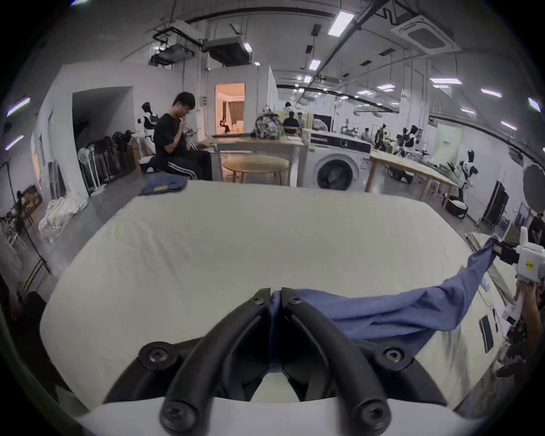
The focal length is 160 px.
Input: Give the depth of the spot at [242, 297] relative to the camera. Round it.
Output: I'd estimate 0.35 m.
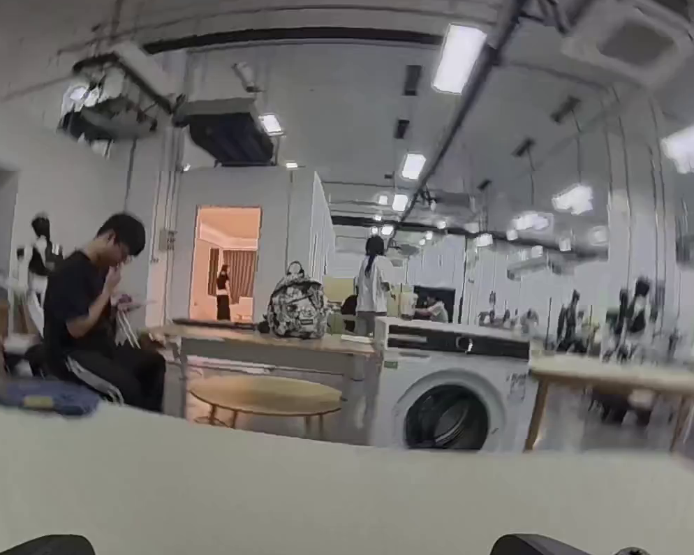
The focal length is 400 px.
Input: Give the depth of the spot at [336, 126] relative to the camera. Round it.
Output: I'd estimate 8.68 m.
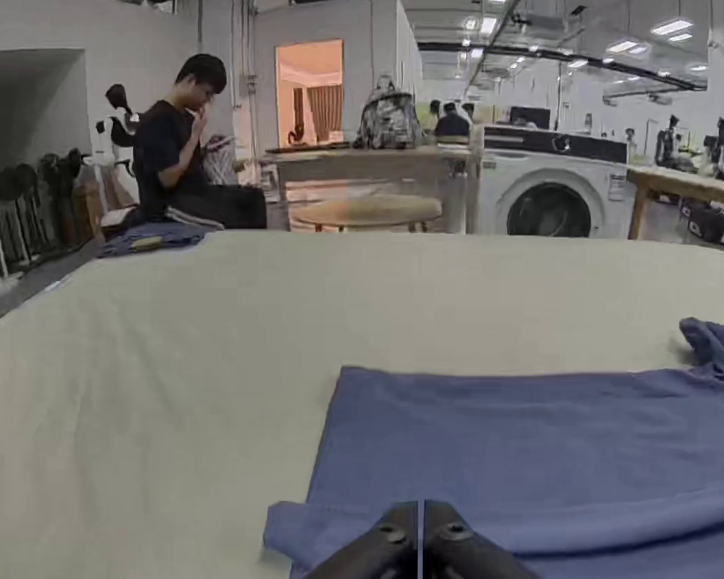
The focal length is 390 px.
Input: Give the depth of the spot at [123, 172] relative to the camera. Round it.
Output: I'd estimate 3.21 m.
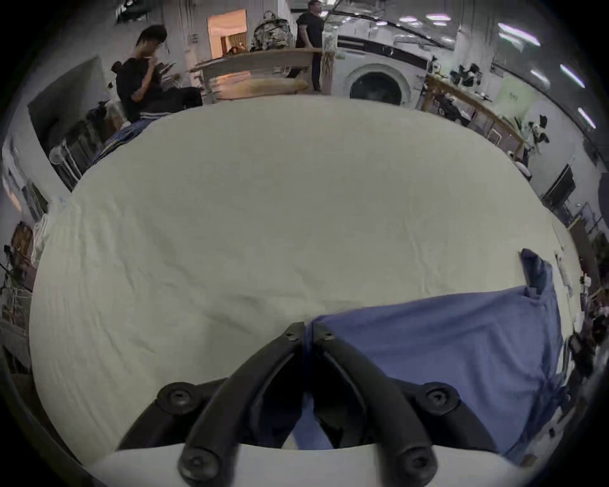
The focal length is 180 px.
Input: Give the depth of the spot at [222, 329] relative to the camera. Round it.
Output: I'd estimate 0.14 m.
